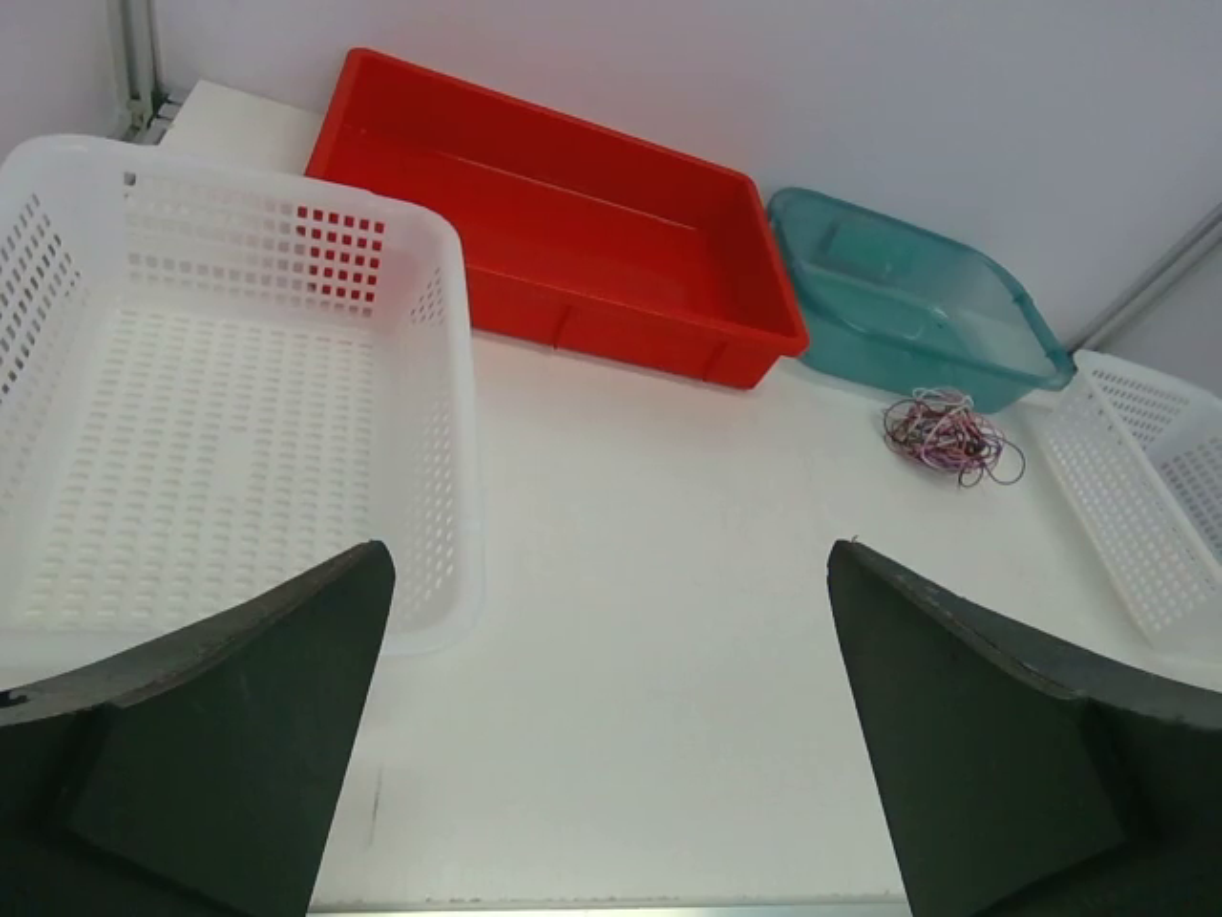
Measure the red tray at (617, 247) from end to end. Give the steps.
Physical size ~ 43.9 cm
Opposite edges: (314, 152), (798, 313)
Apparent size = sqrt((798 - 314)**2 + (313 - 152)**2) = 510 px
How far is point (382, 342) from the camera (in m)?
0.580
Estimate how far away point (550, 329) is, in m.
0.632
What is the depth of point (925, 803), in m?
0.101
